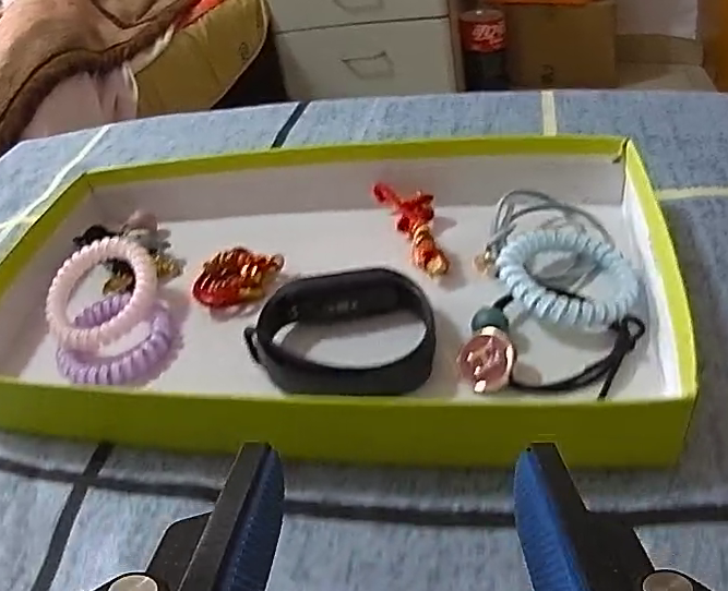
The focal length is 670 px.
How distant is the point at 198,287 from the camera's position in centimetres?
27.4

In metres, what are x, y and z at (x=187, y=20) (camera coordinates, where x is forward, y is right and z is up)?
(1.165, -0.337, 0.518)

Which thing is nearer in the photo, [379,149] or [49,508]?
[49,508]

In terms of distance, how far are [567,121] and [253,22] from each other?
112.0cm

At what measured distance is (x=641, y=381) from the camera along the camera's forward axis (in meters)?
0.21

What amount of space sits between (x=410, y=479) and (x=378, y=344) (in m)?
0.06

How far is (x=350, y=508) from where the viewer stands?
0.19 meters

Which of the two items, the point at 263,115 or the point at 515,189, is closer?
the point at 515,189

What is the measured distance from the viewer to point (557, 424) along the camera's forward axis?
174 mm

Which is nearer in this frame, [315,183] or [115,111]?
[315,183]

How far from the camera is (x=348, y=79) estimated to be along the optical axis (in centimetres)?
141.0

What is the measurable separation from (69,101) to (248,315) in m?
0.70

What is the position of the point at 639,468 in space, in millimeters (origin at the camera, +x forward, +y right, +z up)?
(183, 81, -51)

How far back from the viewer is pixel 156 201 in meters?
0.34

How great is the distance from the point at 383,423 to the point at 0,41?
3.125 ft

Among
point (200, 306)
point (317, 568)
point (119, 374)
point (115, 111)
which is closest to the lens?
point (317, 568)

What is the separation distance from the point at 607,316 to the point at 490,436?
0.07 metres

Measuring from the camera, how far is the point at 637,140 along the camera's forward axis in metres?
0.33

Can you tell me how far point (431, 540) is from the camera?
7.03 inches

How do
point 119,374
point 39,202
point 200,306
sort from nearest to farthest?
point 119,374, point 200,306, point 39,202

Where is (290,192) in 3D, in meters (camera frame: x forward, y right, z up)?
(0.319, -0.035, 0.049)

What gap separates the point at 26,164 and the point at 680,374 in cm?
45.0

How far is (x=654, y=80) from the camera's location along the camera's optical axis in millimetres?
1541
